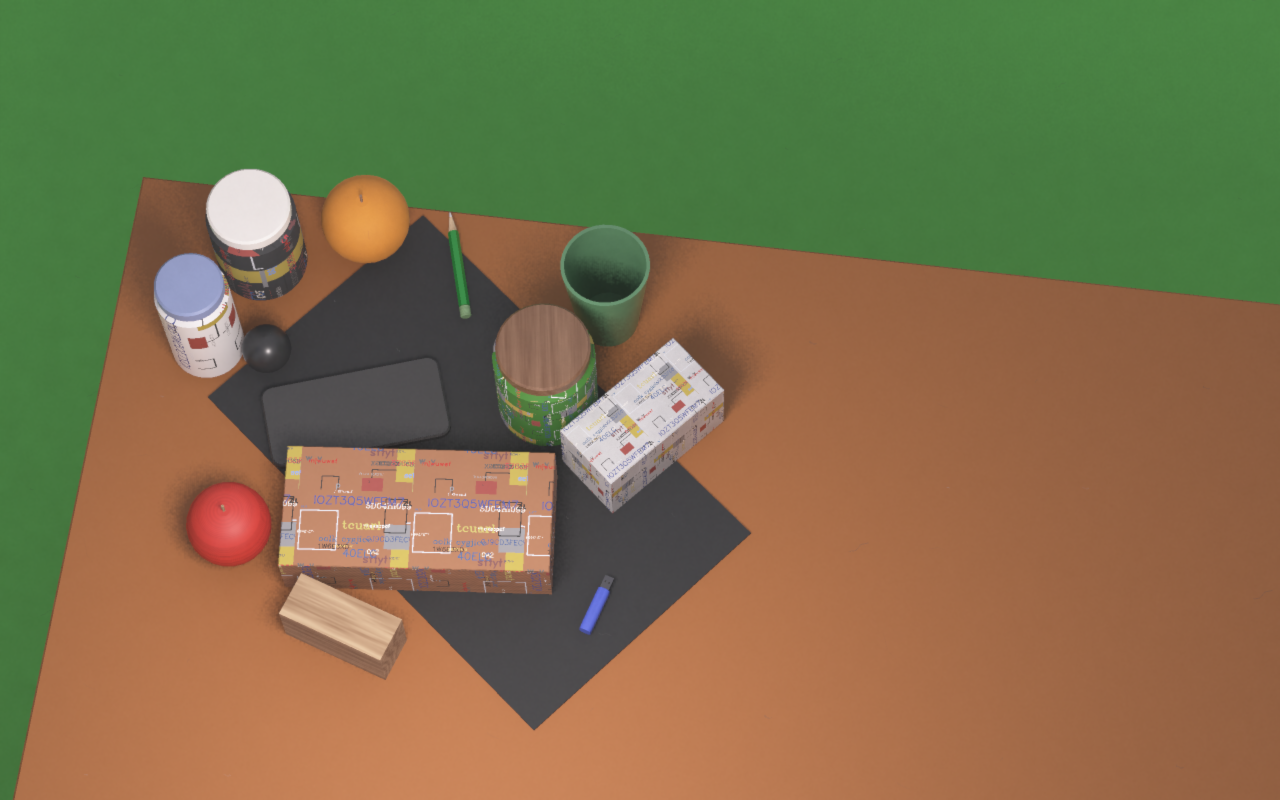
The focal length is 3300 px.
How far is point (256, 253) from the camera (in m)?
2.82
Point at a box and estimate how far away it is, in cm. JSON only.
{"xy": [642, 425], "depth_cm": 277.8}
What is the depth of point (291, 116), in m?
3.67
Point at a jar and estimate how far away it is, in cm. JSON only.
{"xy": [256, 234], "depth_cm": 280.3}
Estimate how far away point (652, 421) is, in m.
2.78
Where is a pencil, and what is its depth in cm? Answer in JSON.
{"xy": [458, 270], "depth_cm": 290.4}
